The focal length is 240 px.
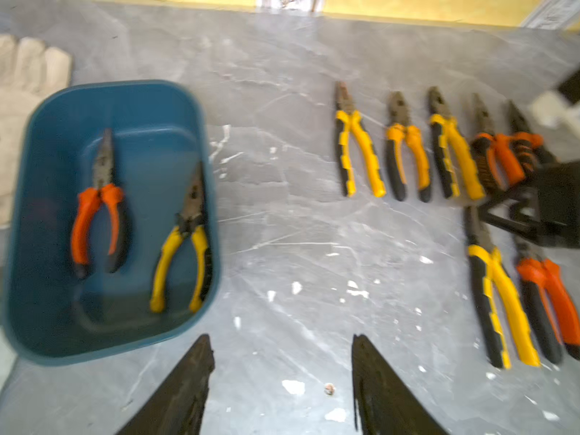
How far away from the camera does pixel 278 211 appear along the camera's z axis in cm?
30.1

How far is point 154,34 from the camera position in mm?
354

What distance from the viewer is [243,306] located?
26.2 centimetres

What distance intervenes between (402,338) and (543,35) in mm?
638

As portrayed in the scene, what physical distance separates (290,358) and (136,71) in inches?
15.88

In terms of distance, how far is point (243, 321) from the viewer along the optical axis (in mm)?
258

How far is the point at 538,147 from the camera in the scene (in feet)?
1.232

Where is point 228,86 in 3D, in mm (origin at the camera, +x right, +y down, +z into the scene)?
(-90, -180, 346)

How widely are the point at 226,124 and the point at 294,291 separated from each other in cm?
22.4

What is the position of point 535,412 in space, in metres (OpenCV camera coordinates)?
(0.264, 0.196, 0.280)

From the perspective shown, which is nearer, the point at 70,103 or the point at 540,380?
the point at 70,103

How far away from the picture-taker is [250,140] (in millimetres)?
324

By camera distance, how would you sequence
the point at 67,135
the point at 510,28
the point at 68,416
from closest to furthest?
1. the point at 68,416
2. the point at 67,135
3. the point at 510,28

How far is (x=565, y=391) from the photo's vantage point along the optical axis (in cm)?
29.1

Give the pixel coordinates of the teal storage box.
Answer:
(140, 113)

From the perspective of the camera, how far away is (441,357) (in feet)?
0.920

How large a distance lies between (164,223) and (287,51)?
0.312 meters

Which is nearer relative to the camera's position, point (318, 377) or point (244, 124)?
point (318, 377)
